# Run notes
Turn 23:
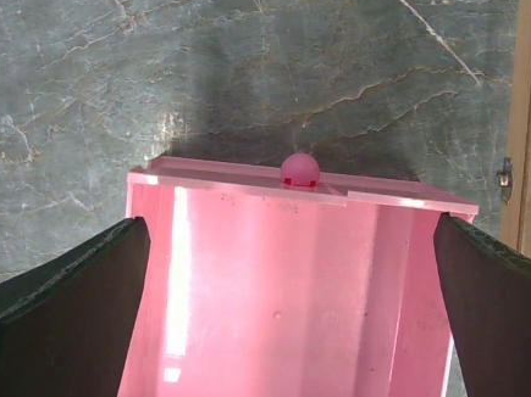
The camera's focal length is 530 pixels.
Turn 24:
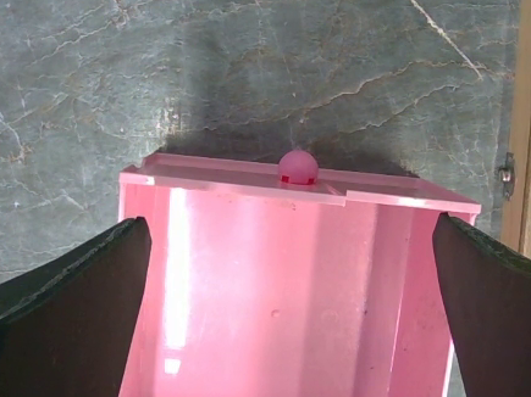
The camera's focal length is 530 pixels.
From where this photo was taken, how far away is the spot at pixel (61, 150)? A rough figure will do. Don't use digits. twenty-eight centimetres
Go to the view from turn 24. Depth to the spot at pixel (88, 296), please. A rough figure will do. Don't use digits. eleven centimetres
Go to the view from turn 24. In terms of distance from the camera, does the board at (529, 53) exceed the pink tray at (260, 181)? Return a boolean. true
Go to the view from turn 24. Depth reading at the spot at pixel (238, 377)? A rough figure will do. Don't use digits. thirty centimetres
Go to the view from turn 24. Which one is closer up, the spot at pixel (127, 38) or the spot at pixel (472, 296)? the spot at pixel (472, 296)
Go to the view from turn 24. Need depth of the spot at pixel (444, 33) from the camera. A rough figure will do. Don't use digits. twenty-seven centimetres
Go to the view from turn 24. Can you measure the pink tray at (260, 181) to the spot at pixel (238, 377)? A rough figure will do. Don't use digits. fourteen centimetres
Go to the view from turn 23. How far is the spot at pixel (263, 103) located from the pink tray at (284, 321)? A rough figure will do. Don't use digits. twelve centimetres
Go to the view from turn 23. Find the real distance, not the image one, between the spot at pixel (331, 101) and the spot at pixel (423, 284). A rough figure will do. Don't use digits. eleven centimetres
